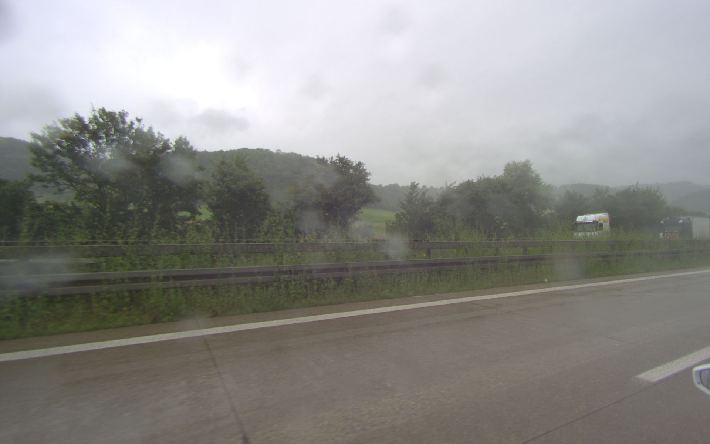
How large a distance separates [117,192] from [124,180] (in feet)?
10.6

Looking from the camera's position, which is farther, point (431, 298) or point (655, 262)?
point (655, 262)

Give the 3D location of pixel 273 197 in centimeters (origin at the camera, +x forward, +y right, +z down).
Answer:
(3241, -753, -233)

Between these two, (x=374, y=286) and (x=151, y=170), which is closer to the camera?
(x=374, y=286)

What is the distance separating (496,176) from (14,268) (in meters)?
45.4

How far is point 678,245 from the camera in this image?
1624 centimetres

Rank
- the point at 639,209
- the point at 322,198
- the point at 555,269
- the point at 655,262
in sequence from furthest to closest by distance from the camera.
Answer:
1. the point at 639,209
2. the point at 322,198
3. the point at 655,262
4. the point at 555,269

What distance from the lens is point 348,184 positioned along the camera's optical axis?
1317 inches

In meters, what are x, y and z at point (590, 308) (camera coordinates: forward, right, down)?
(6.65, 4.25, 1.47)

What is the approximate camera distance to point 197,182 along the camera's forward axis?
28.0 meters

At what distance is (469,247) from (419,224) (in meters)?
29.1

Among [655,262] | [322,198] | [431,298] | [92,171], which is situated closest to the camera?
[431,298]

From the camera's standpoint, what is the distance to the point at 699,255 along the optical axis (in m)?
17.1

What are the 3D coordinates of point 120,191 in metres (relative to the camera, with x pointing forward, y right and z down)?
(26.94, -17.52, -2.38)

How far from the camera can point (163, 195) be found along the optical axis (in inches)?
1069

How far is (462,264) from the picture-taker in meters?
9.49

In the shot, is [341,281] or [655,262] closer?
[341,281]

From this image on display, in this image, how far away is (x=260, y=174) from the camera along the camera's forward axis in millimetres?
30651

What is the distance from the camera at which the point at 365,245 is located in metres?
8.36

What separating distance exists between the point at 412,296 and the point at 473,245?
2.96 metres

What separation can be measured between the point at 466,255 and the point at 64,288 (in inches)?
329

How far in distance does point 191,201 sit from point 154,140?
5.10m

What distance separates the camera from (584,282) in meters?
9.79
